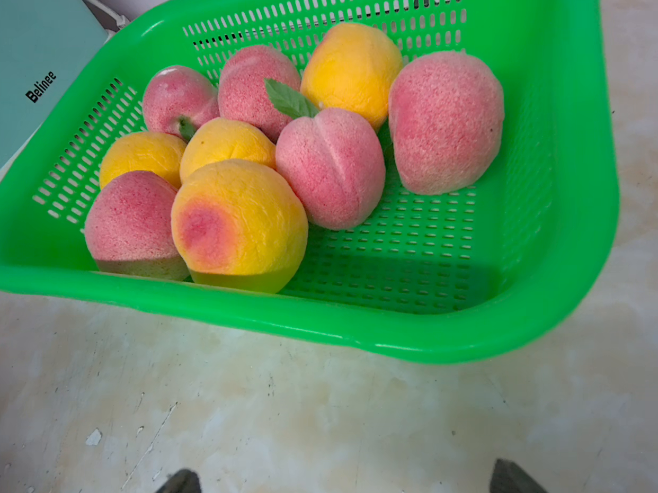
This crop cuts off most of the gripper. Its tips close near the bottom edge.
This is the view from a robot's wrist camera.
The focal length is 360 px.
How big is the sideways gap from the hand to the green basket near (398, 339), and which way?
Approximately 1.8 centimeters right.
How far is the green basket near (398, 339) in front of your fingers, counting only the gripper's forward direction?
4.8 centimeters.
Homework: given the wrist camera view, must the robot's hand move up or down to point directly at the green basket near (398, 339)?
Up in the wrist-cam view.
